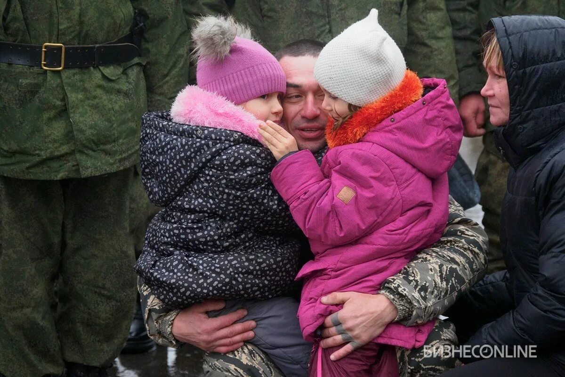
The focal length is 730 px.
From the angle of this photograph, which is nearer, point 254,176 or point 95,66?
point 254,176

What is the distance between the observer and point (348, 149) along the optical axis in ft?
7.32

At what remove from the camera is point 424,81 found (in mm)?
2432

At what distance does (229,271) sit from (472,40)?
2.48 metres

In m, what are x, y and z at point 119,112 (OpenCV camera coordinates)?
(-0.74, -0.35, 3.34)

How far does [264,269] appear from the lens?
2.39m

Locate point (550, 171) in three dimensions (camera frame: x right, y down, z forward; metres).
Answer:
(0.79, -0.05, 2.15)

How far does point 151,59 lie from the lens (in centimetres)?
367

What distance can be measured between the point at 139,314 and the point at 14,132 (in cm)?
140

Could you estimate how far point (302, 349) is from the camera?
8.04ft

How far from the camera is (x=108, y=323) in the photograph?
3.57 metres

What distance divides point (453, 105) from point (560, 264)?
24.6 inches

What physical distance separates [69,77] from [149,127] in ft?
2.84

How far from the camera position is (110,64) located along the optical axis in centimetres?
333

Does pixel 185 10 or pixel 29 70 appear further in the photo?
pixel 185 10

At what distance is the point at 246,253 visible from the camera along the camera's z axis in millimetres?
2379

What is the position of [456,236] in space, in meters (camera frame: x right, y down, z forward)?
(0.60, 0.17, 2.54)

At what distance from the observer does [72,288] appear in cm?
354

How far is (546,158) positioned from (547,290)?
0.40 metres

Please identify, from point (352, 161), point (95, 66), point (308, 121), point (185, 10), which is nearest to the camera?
point (352, 161)

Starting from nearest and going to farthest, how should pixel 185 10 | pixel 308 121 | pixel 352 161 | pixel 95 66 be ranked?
1. pixel 352 161
2. pixel 308 121
3. pixel 95 66
4. pixel 185 10

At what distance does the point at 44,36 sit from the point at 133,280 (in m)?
1.24

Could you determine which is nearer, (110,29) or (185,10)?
(110,29)
